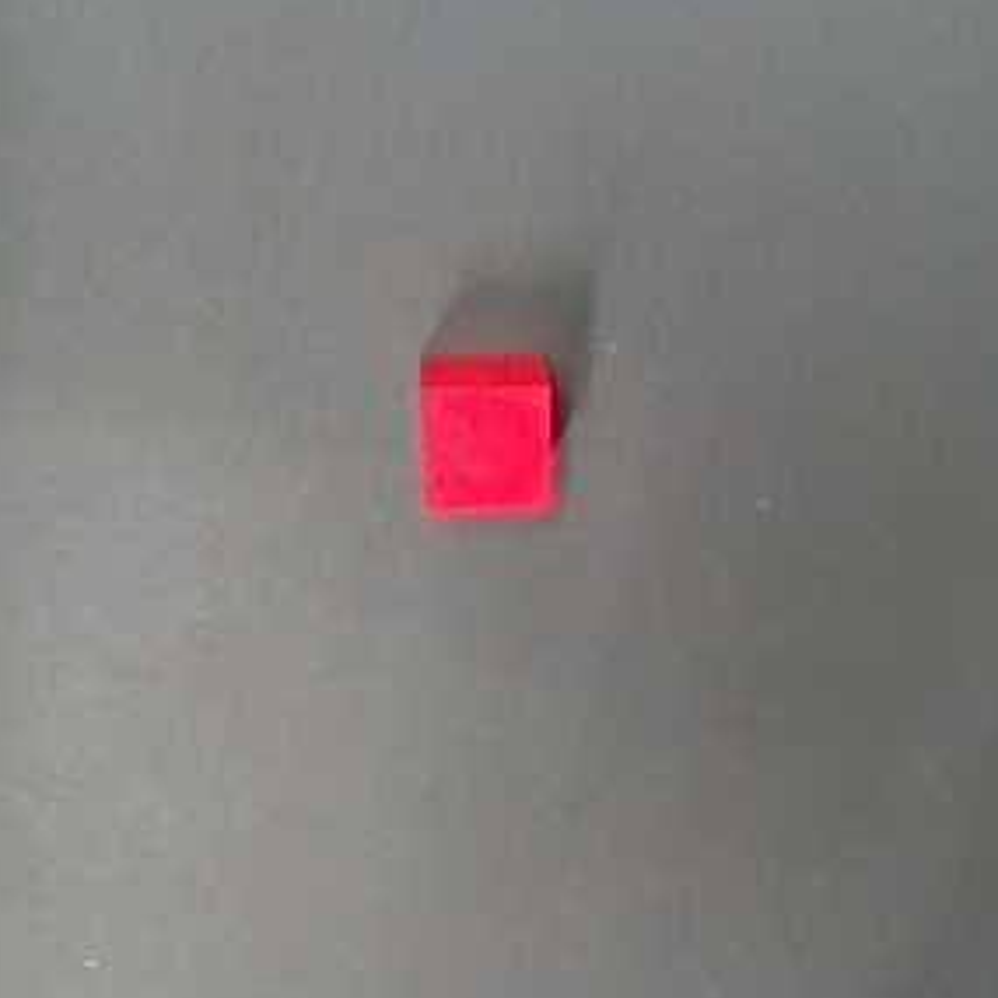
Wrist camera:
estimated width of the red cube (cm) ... 3.6
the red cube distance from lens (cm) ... 36.5
